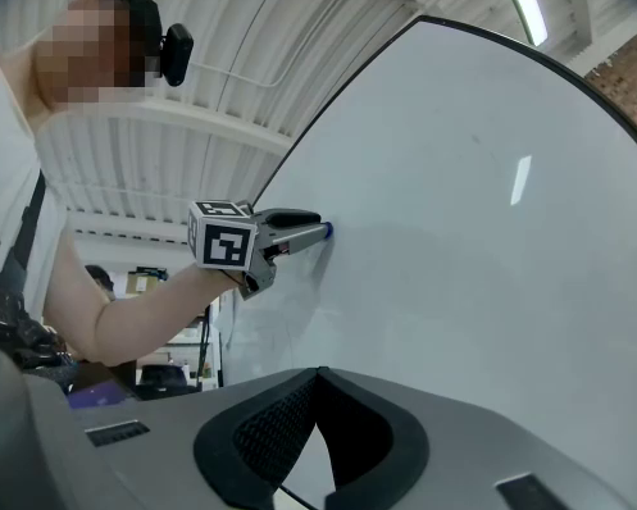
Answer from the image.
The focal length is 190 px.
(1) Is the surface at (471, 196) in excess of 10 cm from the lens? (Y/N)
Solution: Y.
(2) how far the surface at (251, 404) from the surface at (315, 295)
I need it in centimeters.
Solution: About 27 cm.
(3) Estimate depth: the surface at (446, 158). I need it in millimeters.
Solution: Maybe 202 mm.
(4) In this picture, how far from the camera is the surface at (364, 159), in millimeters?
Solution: Close to 315 mm.
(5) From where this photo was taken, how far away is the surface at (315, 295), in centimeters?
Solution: Roughly 34 cm from the viewpoint.
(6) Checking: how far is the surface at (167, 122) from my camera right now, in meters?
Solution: Close to 1.12 m.
